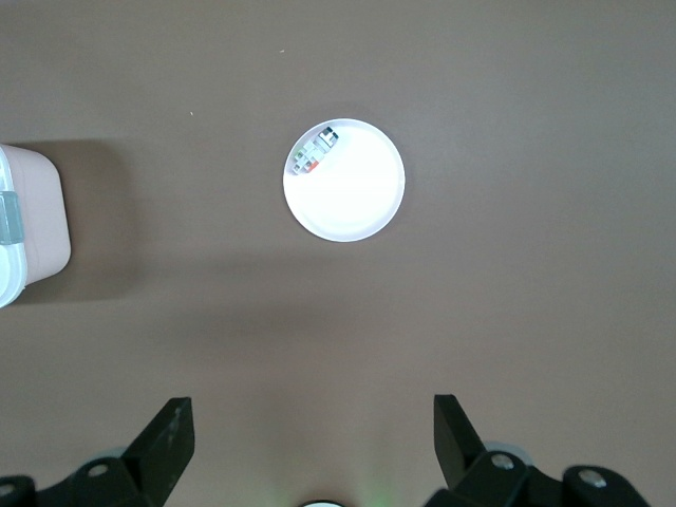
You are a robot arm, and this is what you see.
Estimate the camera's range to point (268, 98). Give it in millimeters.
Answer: Estimated at 622 millimeters.
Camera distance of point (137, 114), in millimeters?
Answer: That's 628 millimeters.
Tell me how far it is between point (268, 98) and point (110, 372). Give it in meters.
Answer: That's roughly 0.527 meters.
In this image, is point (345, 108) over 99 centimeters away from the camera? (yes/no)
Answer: no
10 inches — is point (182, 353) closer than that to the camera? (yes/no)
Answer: no
